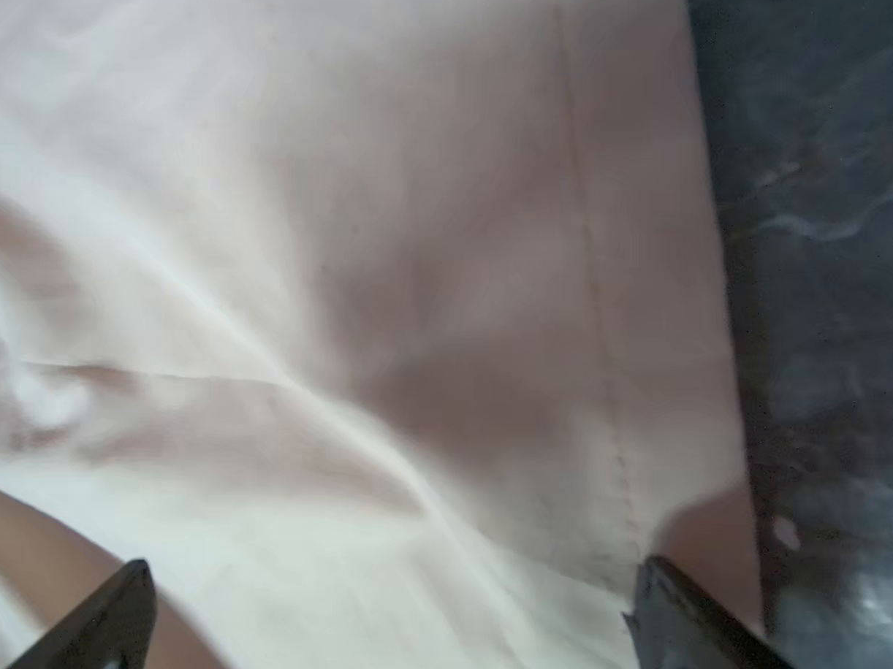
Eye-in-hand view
Query: lateral/vertical alignment correction for the cloth at column 217, row 386
Result: Left 1.9 inches, then up 0.2 inches.
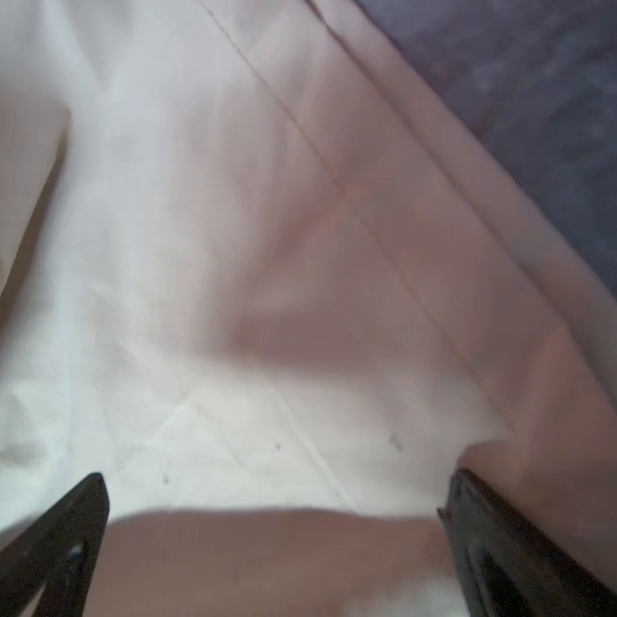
Query: lateral/vertical alignment correction for the cloth at column 242, row 164
Result: Left 0.3 inches, then up 2.8 inches.
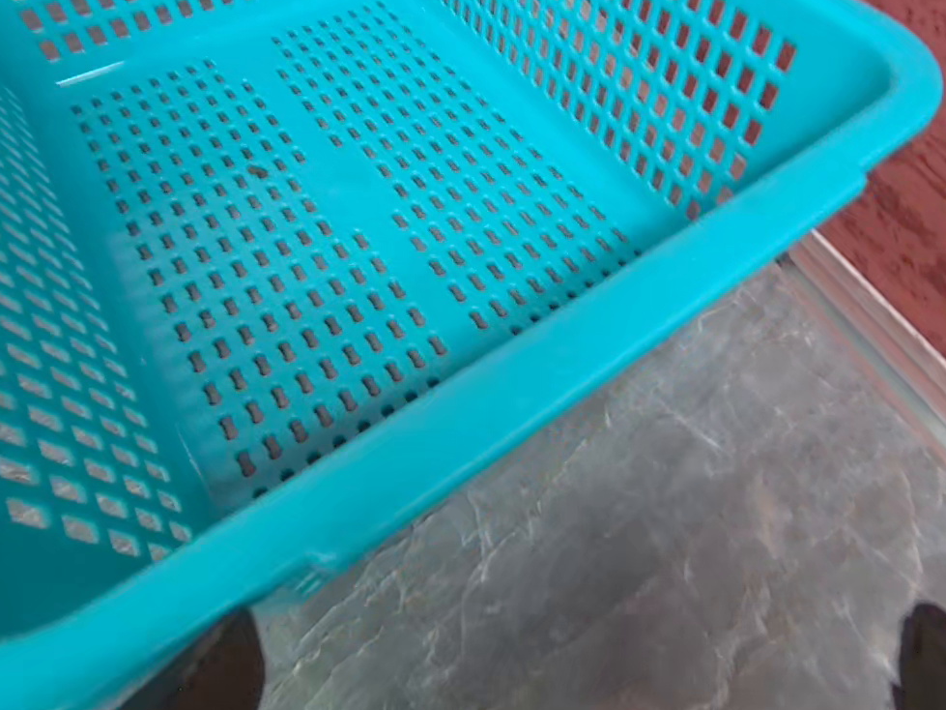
Query: lateral/vertical alignment correction for the teal perforated basket at column 280, row 117
Result: Left 5.3 inches, then up 0.5 inches.
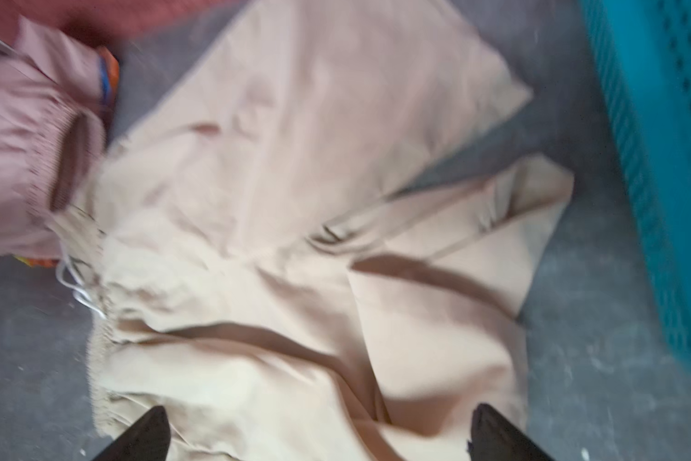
Query: lateral/vertical alignment correction for the teal perforated basket at column 674, row 34
Result: Right 6.6 inches, then up 4.2 inches.
